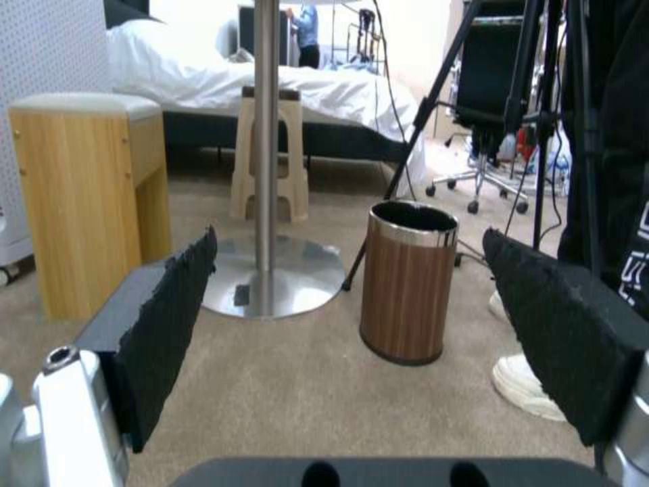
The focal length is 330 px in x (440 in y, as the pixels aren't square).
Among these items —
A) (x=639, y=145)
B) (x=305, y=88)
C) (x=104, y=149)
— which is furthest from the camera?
(x=305, y=88)

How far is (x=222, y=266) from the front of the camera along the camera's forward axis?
111.5cm

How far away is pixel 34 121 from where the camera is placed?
2.386 feet

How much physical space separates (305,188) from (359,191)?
56.9 centimetres

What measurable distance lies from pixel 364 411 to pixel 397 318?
0.177 metres

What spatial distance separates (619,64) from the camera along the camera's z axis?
58.1 centimetres

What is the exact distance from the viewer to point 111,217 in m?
0.802

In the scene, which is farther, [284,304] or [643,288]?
[284,304]

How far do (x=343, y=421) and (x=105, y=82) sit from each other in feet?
4.219

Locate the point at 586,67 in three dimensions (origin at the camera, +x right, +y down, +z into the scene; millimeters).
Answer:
(480, -234, 589)

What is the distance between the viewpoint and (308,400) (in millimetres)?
663

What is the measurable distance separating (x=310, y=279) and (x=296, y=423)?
477 mm

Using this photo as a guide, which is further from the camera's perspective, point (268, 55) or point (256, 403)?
point (268, 55)

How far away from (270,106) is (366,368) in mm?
616

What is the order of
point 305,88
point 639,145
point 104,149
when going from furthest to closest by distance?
1. point 305,88
2. point 104,149
3. point 639,145

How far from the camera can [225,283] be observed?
1021 mm

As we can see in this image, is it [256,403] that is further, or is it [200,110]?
[200,110]

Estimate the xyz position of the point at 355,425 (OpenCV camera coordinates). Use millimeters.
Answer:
(62, 262, 617)

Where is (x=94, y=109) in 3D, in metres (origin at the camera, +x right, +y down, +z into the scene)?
(-0.519, -0.223, 0.751)

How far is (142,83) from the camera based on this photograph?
6.254 feet

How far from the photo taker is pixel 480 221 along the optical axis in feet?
5.674

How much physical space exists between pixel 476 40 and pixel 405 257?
1502mm

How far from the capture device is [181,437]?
57.9 centimetres
